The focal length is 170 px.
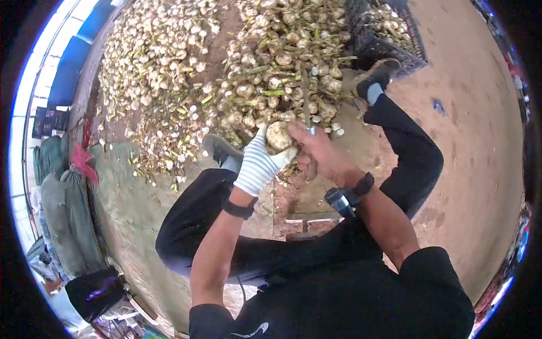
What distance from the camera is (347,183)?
0.989 ft

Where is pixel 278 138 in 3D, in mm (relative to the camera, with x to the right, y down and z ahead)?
(9, -45, 316)

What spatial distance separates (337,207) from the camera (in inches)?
11.49

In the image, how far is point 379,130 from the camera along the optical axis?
0.655 metres

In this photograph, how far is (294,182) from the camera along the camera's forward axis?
2.288ft

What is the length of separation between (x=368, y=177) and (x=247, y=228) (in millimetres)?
589

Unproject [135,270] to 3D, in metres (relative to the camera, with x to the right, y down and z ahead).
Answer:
(-1.162, 0.901, 0.894)

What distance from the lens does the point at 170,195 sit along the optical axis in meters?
0.783

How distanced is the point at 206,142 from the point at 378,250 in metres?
0.718

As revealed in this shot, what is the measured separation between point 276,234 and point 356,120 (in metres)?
0.595

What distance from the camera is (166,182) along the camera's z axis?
77.9 cm

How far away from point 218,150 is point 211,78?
1.286 ft

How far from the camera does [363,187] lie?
0.291 meters

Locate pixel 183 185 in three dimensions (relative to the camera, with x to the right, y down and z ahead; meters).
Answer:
(-0.438, 0.106, 0.765)

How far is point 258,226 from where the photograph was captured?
716 millimetres

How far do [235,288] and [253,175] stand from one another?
791mm

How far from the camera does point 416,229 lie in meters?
0.669
